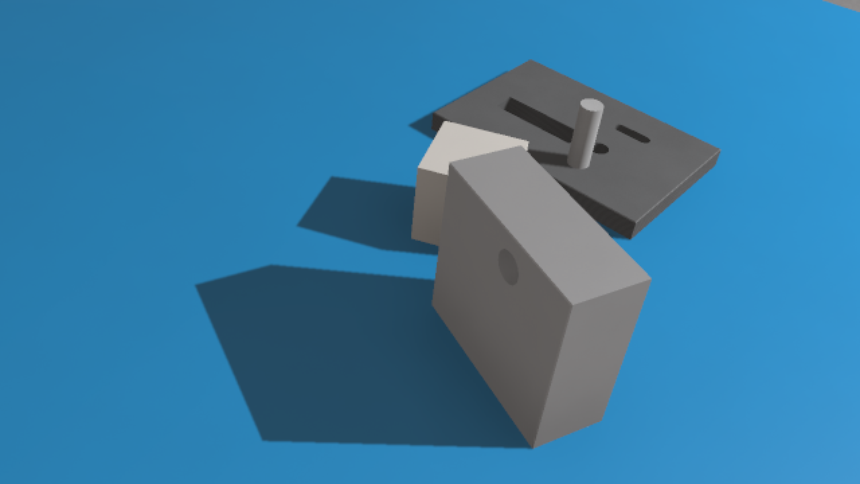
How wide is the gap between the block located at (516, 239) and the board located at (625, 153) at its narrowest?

7.7 centimeters

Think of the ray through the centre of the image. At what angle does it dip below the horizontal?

41°

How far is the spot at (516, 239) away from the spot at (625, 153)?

19.3 centimeters

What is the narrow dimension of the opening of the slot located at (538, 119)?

1.4 centimeters

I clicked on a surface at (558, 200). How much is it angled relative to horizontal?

0°

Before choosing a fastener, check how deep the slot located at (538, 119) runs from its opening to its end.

0.9 centimeters

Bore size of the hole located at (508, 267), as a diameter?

1.4 centimeters

